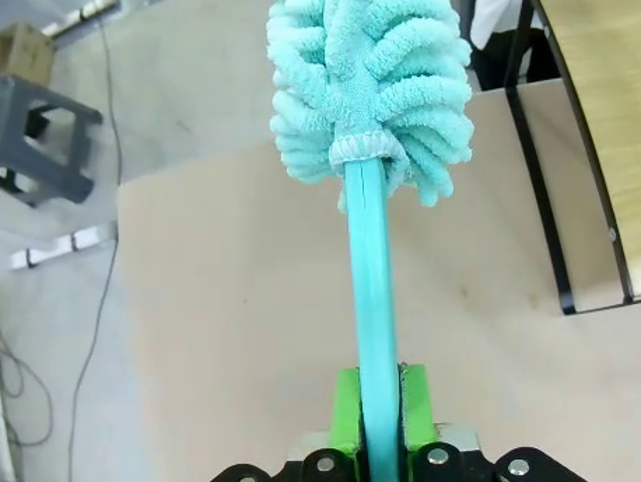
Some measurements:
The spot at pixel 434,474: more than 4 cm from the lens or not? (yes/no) yes
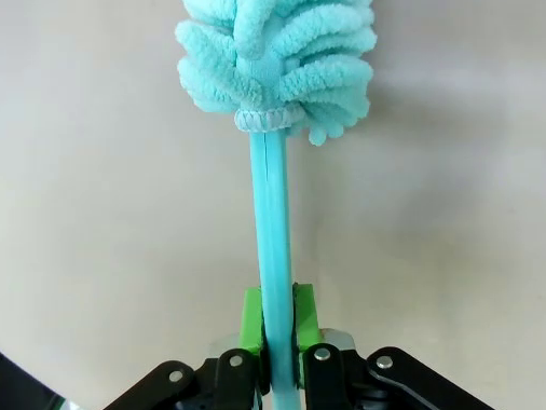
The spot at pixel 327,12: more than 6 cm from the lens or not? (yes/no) yes
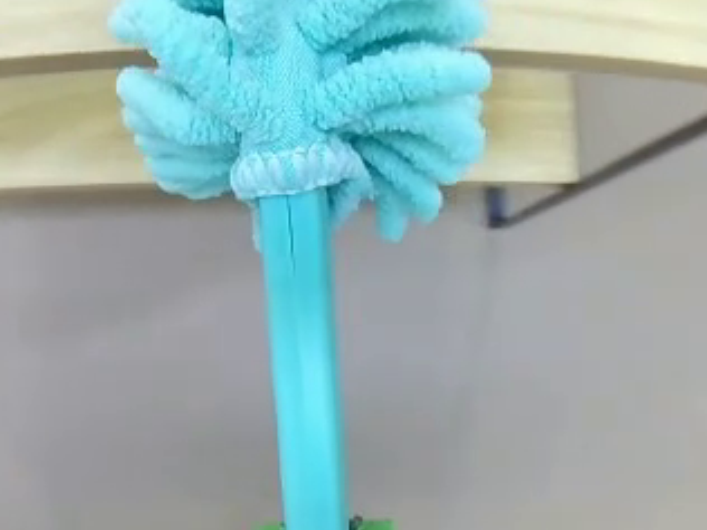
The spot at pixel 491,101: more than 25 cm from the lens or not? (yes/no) yes
